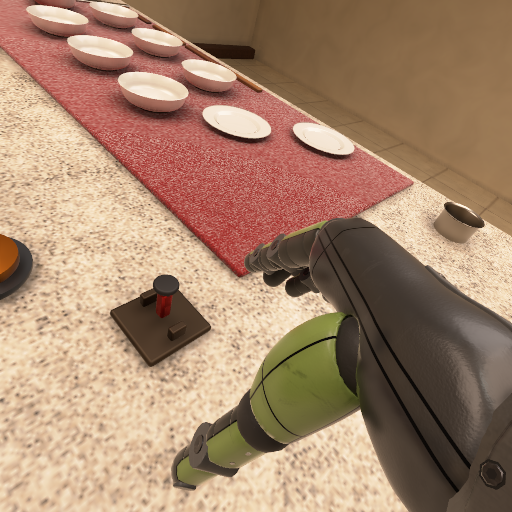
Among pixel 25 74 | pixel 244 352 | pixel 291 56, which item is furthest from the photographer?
pixel 291 56

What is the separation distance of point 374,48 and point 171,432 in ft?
15.581

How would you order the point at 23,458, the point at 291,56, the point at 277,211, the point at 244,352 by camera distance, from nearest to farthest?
the point at 23,458
the point at 244,352
the point at 277,211
the point at 291,56

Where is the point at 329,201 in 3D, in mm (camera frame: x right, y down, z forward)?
(173, -129, 814)

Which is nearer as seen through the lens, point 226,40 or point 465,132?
point 465,132

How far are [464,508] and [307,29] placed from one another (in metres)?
5.427

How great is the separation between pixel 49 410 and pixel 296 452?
277mm

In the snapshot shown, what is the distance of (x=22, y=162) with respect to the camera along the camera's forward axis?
2.135 feet

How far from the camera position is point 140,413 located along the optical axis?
389 millimetres

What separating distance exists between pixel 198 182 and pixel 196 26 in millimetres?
4684

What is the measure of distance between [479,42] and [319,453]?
432.2 centimetres

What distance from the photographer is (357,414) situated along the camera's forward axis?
0.456 metres

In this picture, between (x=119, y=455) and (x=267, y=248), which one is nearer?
(x=267, y=248)

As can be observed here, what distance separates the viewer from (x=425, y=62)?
3.745m

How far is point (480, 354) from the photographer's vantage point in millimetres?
69

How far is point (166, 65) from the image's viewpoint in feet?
3.960

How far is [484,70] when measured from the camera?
342.5 cm

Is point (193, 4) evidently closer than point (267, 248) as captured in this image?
No

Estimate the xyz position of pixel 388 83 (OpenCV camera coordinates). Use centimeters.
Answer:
(156.5, -203.8, 407.5)

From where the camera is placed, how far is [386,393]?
7.5 centimetres

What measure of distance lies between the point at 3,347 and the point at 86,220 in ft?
0.811

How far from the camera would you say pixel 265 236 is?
0.655 metres

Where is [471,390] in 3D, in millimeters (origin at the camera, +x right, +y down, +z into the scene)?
(41, 25, 65)
